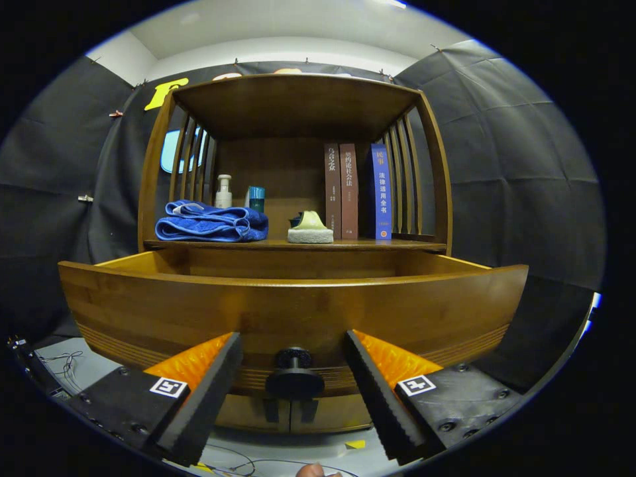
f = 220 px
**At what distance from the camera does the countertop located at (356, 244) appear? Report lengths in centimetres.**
33.8 cm.

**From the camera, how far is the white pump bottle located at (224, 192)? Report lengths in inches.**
19.9 in.

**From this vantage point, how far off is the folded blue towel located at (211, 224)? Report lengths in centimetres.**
30.4 cm.

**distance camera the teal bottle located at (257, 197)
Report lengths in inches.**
20.0 in.

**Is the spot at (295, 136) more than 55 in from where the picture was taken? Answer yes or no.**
No.

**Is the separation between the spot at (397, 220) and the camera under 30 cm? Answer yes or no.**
No.

